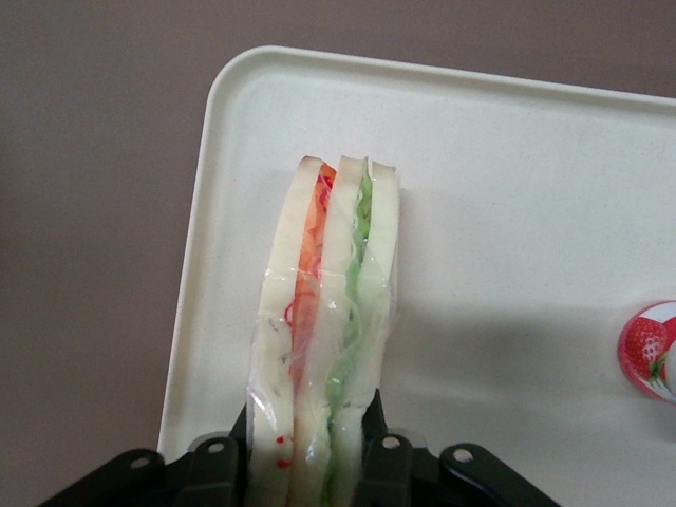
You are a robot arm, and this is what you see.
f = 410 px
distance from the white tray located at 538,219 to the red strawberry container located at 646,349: 7.5 cm
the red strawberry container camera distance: 18.3 cm
